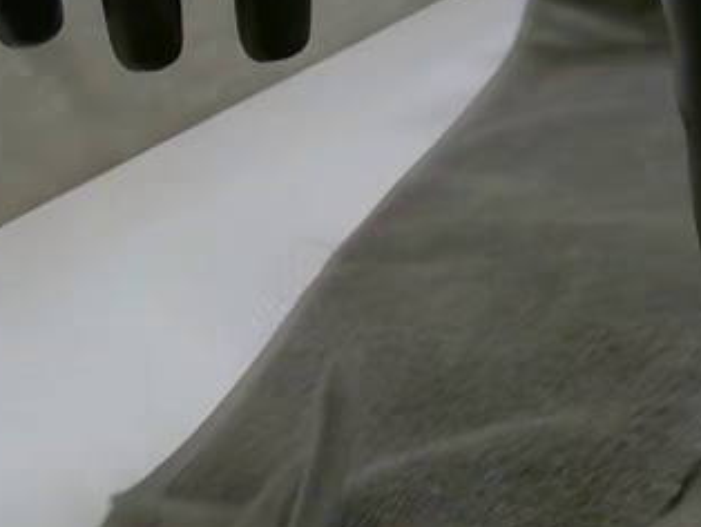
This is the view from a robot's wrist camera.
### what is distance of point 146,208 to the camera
61.8 centimetres.

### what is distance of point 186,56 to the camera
75.2 centimetres.

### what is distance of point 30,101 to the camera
68.1 centimetres.

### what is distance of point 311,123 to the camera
67.8 centimetres.

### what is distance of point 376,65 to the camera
76.0 centimetres.

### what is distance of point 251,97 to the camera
79.3 centimetres.

